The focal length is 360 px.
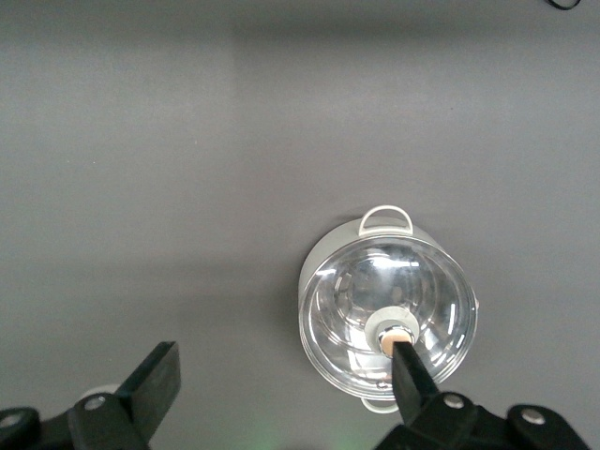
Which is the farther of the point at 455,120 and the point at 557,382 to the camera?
the point at 557,382

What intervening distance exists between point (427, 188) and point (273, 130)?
264 mm

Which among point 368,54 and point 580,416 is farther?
point 580,416

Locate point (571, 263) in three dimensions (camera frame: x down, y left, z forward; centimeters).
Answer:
(6.3, -45.2, 60.4)

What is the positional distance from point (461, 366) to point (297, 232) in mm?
381

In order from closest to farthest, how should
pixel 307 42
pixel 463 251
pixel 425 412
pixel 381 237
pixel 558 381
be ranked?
pixel 425 412 → pixel 381 237 → pixel 307 42 → pixel 463 251 → pixel 558 381

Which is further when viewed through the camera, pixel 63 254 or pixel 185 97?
pixel 63 254

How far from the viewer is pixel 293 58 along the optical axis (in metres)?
0.549

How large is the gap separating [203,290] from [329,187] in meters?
0.278

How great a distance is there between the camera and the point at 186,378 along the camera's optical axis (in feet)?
2.163

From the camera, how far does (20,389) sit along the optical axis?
2.194 feet

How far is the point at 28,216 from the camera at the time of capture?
60.4 centimetres

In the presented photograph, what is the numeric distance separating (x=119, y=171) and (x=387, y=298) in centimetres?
48.6

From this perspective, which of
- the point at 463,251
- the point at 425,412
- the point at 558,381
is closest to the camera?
the point at 425,412

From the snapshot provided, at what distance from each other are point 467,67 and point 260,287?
0.480 m

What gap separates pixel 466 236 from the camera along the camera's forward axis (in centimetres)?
59.9

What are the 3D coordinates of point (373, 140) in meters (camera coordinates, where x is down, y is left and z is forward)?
(-0.136, -0.112, 0.570)

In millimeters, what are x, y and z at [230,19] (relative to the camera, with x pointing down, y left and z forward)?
(-311, 109, 540)

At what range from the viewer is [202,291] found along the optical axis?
62.5cm

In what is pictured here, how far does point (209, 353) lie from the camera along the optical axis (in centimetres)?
64.9

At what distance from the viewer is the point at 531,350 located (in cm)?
63.7

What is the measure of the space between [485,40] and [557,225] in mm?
318

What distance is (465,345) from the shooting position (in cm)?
50.3
